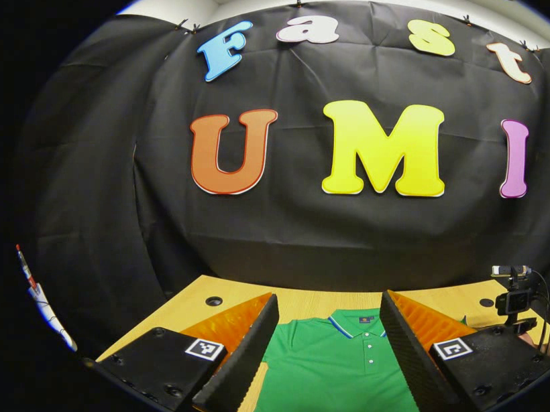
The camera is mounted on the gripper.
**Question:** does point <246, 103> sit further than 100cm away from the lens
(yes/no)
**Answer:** No.

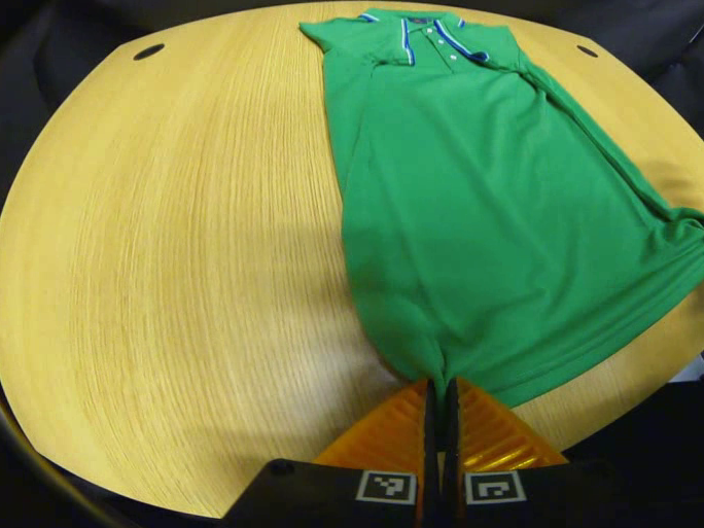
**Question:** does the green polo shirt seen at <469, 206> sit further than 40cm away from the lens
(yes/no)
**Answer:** No.

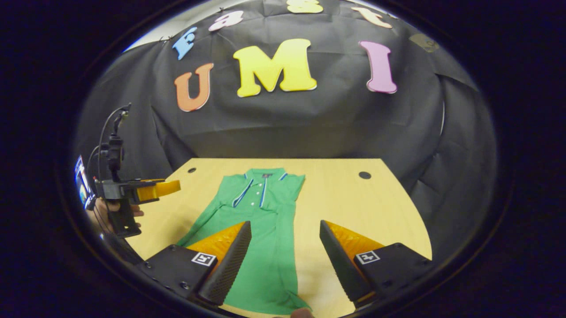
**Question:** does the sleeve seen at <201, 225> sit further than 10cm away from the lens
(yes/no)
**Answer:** Yes.

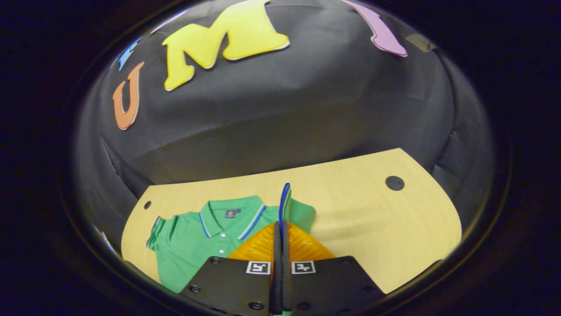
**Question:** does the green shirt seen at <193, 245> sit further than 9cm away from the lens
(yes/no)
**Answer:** Yes.

